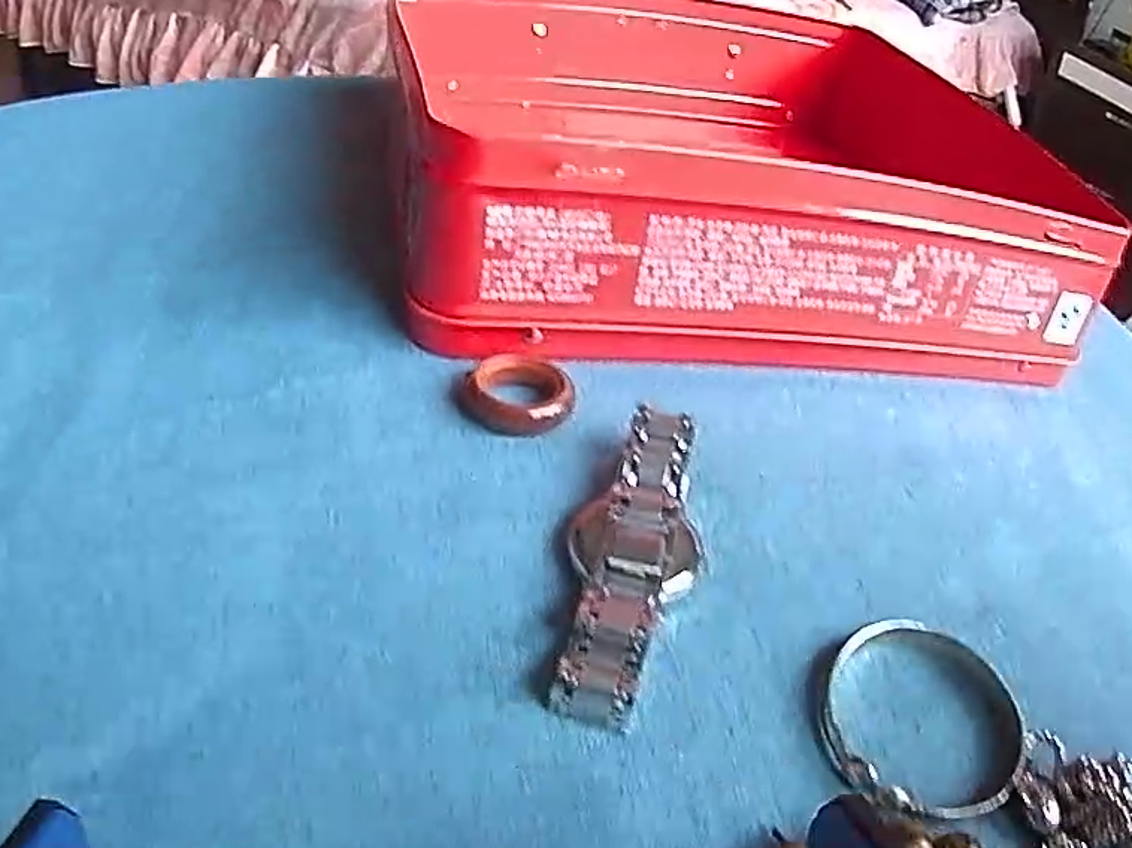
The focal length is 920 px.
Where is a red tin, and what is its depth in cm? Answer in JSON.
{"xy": [744, 229], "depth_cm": 23.2}
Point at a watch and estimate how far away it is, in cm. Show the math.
Pixel: (627, 568)
Edges: (565, 537), (685, 593)
Size in pixels = √((685 - 565)² + (593 - 537)²) = 132 px
Actual size ≈ 3.0 cm
Depth = focal length × actual size / size in pixels = 920 × 3.0 / 132 = 20.9 cm
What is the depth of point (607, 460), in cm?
23.0
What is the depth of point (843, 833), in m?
0.097
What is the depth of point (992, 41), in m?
1.554
